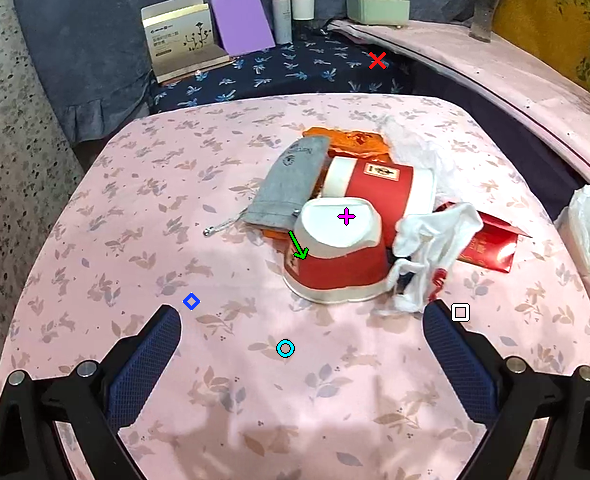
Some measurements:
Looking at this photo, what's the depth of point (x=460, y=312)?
Around 22.6 centimeters.
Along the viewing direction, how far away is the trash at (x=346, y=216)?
Around 19.2 centimeters.
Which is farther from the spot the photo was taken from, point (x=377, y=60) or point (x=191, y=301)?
Point (x=377, y=60).
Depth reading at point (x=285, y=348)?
Around 22.3 centimeters.
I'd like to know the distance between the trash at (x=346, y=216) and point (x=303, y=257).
Around 4.1 centimeters.
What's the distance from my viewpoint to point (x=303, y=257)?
Around 20.4 centimeters.
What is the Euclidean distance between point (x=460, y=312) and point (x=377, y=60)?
Around 75.5 centimeters.
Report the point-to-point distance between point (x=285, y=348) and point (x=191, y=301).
Around 9.3 centimeters.
